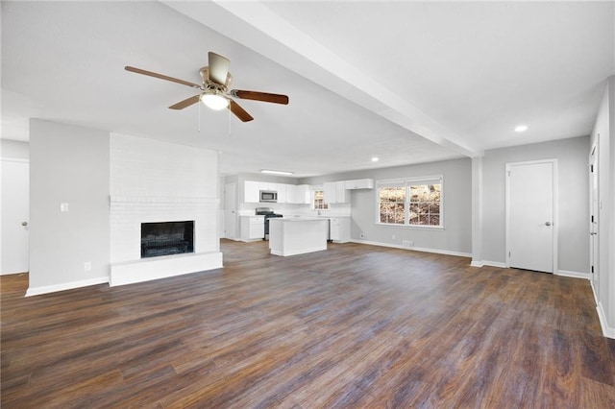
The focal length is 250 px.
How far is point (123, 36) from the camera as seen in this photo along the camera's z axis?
181 centimetres

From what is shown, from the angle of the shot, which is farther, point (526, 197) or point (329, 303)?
point (526, 197)

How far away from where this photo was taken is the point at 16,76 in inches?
93.8

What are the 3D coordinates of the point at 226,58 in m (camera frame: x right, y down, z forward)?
(-0.66, -1.19, 2.04)

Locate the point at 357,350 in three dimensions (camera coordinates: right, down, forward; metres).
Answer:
(0.44, 1.28, 2.21)

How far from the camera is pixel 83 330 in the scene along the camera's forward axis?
101 inches

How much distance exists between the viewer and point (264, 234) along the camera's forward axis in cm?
927

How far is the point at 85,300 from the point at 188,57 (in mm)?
3493

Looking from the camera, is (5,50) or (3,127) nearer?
(5,50)

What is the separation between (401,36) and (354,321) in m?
2.68

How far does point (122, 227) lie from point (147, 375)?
3334 millimetres

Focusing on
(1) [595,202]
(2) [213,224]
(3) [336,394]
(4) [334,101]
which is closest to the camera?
(3) [336,394]

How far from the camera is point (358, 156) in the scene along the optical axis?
6.03m

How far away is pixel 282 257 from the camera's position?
245 inches

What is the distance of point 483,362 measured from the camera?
205cm

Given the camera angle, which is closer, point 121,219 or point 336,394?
point 336,394

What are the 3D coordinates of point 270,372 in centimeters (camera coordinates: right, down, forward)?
(-28, 128, 192)

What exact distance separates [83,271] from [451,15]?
5.58 m

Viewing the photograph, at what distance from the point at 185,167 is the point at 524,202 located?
6.76m

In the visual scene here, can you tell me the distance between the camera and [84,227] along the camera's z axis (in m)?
4.03

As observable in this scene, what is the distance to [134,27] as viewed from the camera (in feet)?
5.65

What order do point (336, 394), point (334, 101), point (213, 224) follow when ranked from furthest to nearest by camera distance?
point (213, 224), point (334, 101), point (336, 394)

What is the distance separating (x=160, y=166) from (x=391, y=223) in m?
6.32
